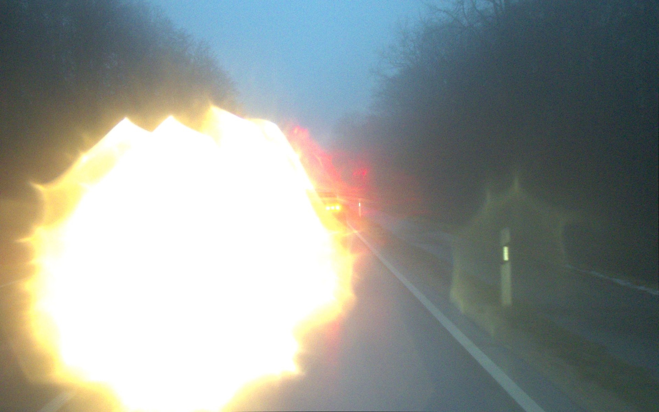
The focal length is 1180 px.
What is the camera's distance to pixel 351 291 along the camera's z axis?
25090mm

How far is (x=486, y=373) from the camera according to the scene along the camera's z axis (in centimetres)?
1036

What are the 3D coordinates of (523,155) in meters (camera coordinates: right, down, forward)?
(9.15, -2.17, 54.84)

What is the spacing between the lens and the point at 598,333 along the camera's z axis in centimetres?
1161

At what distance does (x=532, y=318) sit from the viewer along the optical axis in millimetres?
14624

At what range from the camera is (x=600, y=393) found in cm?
894

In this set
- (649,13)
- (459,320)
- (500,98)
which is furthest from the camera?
(500,98)

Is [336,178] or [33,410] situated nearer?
[33,410]

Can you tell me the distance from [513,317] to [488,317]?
0.32 metres

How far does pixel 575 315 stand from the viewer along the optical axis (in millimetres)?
15033

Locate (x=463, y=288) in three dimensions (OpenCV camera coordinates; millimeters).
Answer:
(2156, 1367, 18589)

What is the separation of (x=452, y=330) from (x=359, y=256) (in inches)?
478

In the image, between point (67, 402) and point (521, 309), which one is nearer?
point (67, 402)

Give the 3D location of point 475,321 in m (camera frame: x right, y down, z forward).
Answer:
(1.88, 1.51, 14.91)

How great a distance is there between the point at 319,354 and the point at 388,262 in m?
2.45

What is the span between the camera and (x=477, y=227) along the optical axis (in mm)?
15422

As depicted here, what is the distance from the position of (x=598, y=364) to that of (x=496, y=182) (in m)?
5.21

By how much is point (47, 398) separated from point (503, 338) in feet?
19.4

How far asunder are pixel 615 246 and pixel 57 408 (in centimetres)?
3176

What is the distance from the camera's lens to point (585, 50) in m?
35.6

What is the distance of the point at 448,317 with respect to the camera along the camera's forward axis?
46.2 ft

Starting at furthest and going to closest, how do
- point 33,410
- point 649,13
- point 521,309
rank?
point 649,13 → point 521,309 → point 33,410

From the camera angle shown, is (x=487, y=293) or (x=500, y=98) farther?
(x=500, y=98)
